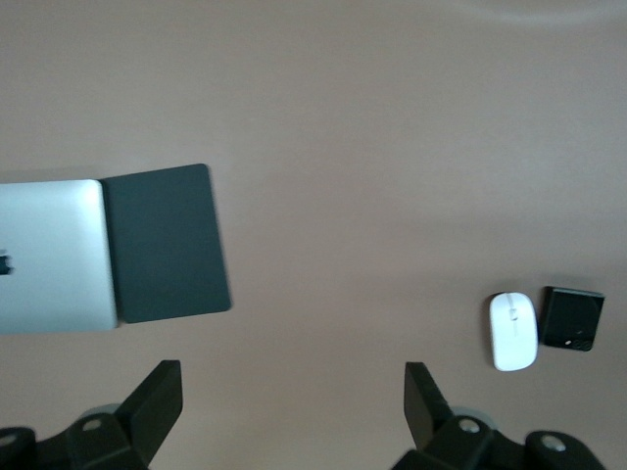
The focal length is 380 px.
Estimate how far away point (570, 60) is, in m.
0.495
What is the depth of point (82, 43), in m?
0.500
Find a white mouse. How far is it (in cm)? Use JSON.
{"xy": [512, 313], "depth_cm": 51.1}
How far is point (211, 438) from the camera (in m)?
0.559
